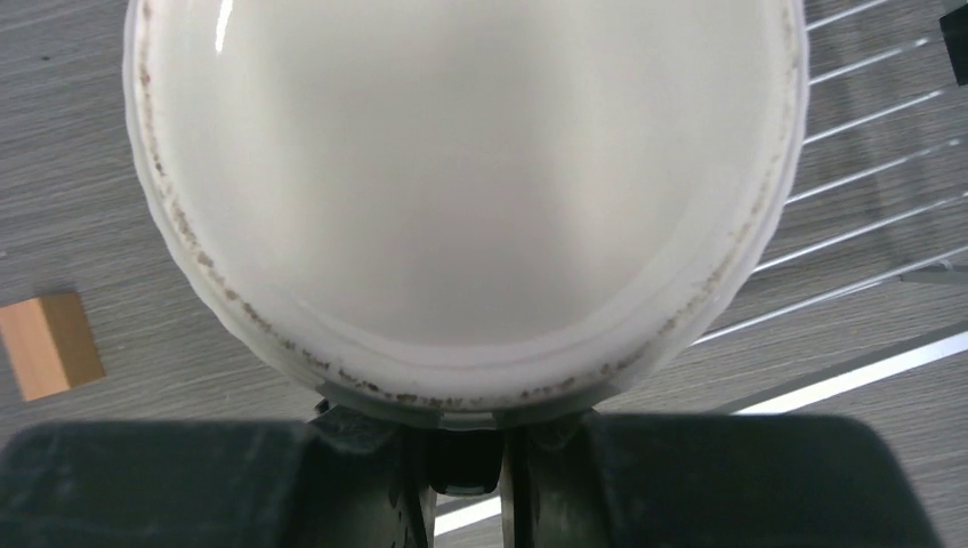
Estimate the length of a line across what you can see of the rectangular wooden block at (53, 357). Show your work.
Physical span ≈ 4.9 cm
Edge pixels: (34, 298), (64, 390)
Span in pixels = √((64 − 34)² + (390 − 298)²) = 97 px
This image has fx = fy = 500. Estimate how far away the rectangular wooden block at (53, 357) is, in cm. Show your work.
Depth = focal length × physical span ÷ span in pixels = 500 × 4.9 ÷ 97 = 25.3 cm
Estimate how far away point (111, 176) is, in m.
0.268
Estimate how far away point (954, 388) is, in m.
0.272
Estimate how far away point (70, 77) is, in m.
0.265
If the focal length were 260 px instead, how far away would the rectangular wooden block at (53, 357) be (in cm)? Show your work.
Depth = focal length × physical span ÷ span in pixels = 260 × 4.9 ÷ 97 = 13.1 cm
